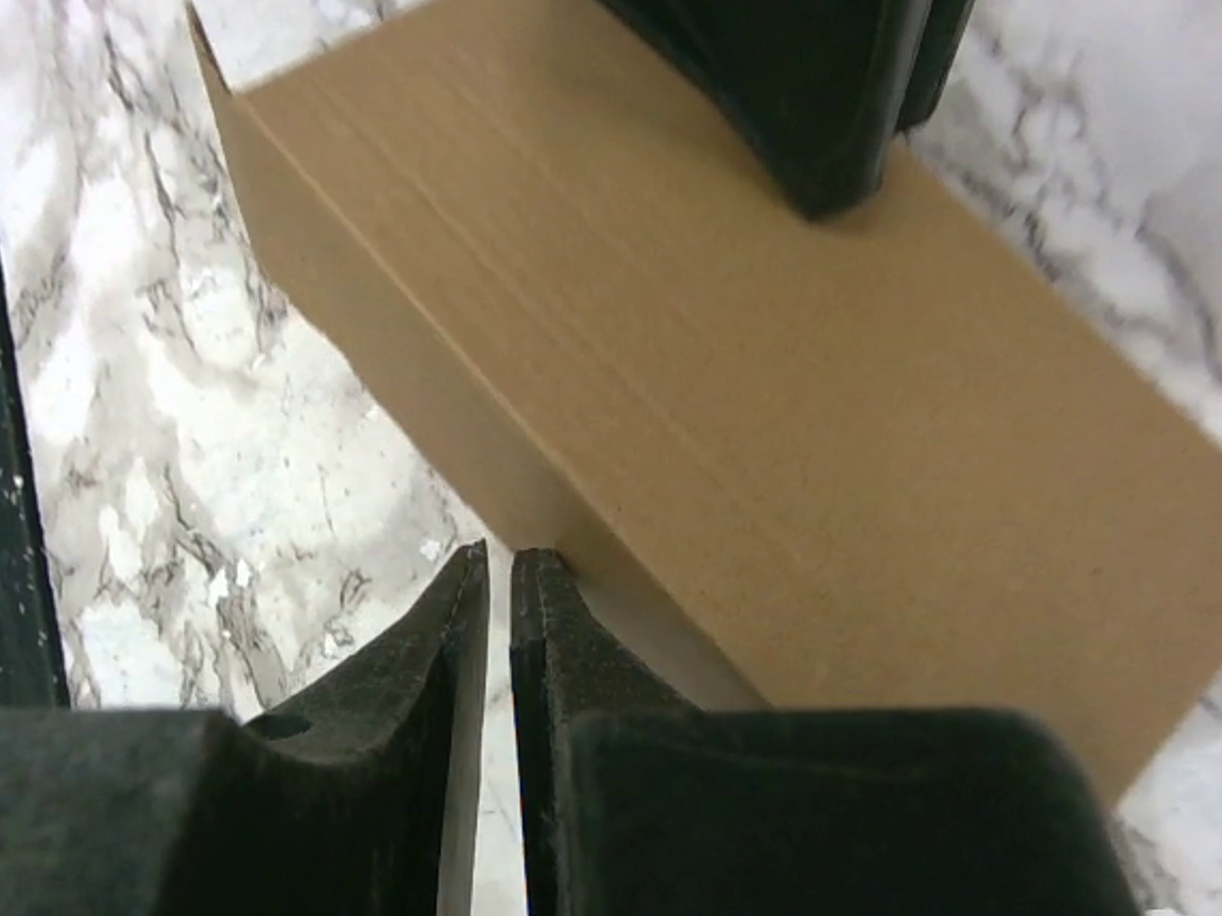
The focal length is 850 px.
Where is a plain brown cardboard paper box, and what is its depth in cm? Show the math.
Pixel: (839, 444)
Endpoints: (348, 45), (1165, 732)
Size in pixels = √((1165 − 348)² + (732 − 45)²) = 1067 px
Actual size ≈ 16.7 cm
Distance from the camera = focal length × actual size / size in pixels = 850 × 16.7 / 1067 = 13.3 cm
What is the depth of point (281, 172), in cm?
14.5
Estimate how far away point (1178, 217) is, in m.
0.180
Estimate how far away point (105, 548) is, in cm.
28.7
